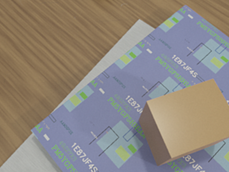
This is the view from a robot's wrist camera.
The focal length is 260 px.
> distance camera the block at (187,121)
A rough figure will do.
18 cm
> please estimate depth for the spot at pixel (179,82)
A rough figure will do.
25 cm
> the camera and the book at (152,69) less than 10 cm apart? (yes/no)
No
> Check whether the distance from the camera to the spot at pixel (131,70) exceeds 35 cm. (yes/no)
No
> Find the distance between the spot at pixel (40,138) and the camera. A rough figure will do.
23 cm
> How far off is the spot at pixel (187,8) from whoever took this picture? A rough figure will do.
29 cm
